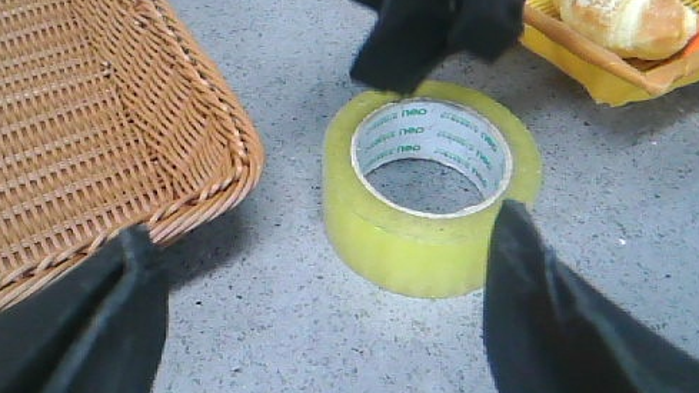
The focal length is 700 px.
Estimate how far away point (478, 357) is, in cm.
33.1
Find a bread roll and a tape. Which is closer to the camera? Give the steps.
Bread roll: pixel (605, 2), depth ≈ 43.3 cm
Tape: pixel (412, 252), depth ≈ 32.5 cm
Comparison: 32.5 < 43.3
Closer: tape
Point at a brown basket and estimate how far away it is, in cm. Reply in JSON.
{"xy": [59, 113], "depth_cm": 41.3}
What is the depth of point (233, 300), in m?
0.347
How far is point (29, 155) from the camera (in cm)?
39.0
